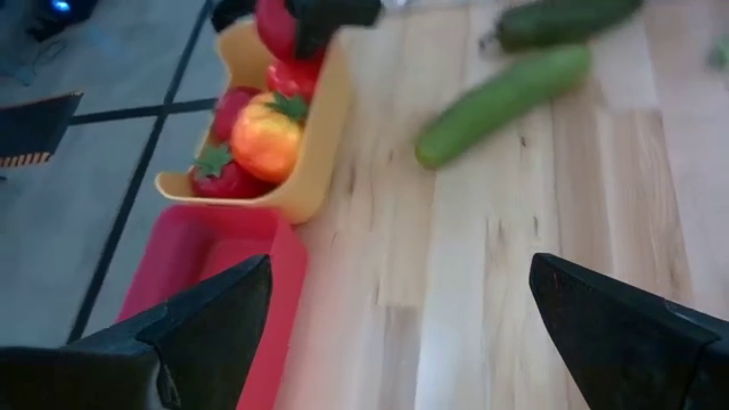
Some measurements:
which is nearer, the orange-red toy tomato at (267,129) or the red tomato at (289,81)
the orange-red toy tomato
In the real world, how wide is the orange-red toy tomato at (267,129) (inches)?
2.2 in
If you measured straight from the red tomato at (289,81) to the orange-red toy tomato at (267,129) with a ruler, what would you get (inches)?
3.2 in
